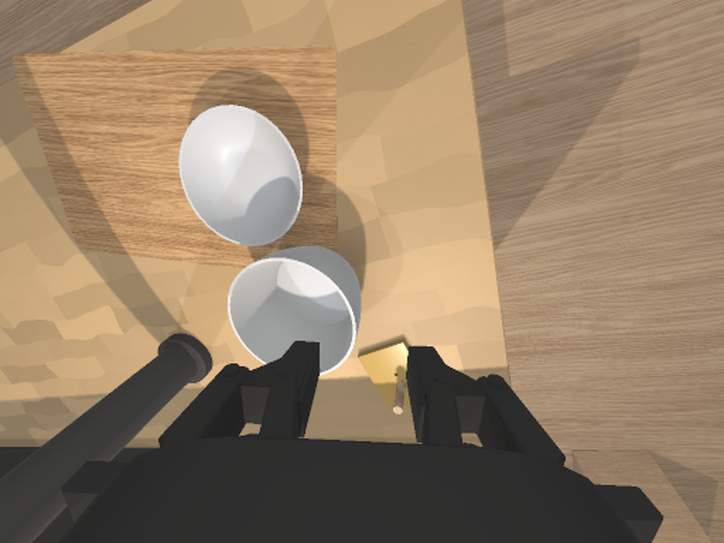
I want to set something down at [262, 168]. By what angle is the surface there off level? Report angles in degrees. about 0 degrees
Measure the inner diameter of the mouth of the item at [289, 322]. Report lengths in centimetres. about 14 centimeters
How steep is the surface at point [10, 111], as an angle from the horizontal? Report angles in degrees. about 0 degrees
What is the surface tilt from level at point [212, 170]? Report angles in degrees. about 44 degrees
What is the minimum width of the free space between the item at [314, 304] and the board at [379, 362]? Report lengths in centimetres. about 5 centimeters
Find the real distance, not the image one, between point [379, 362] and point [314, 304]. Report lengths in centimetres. about 12 centimeters
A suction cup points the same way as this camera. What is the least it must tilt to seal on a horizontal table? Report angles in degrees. about 26 degrees
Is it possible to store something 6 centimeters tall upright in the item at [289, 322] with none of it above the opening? yes
